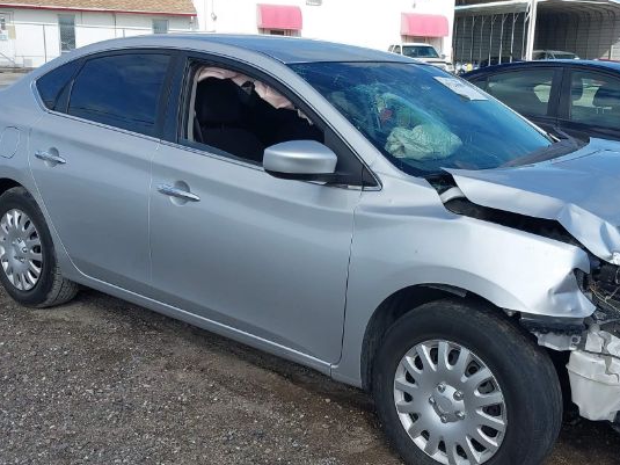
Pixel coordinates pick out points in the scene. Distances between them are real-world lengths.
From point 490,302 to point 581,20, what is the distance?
45.3 meters

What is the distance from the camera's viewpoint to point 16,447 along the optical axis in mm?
3375

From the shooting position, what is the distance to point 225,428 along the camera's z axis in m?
3.53

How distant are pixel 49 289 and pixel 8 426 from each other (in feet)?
4.29

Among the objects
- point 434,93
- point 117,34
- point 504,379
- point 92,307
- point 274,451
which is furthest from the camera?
point 117,34

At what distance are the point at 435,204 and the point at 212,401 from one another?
1566mm

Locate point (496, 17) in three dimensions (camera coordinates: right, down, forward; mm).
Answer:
(11029, -12685, 44305)

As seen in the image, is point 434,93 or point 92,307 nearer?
point 434,93

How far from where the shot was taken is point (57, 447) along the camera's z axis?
3.38 metres

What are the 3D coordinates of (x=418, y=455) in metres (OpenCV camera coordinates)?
(0.45, 0.91, 3.07)

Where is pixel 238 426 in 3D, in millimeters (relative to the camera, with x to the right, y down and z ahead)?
(-329, 896, 3551)

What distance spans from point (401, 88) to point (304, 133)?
2.02 ft

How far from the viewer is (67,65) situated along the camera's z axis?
15.4 feet

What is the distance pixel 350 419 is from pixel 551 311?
134 centimetres

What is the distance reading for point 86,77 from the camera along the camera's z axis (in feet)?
14.8

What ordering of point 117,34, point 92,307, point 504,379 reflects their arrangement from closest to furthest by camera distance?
1. point 504,379
2. point 92,307
3. point 117,34

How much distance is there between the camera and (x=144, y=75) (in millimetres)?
4169

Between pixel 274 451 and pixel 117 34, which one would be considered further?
pixel 117 34

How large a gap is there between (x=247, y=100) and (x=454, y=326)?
165 centimetres

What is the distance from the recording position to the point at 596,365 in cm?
266

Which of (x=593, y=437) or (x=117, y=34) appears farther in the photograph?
(x=117, y=34)

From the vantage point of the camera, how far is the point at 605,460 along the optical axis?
3251 mm

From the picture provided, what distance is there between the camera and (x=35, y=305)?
487cm
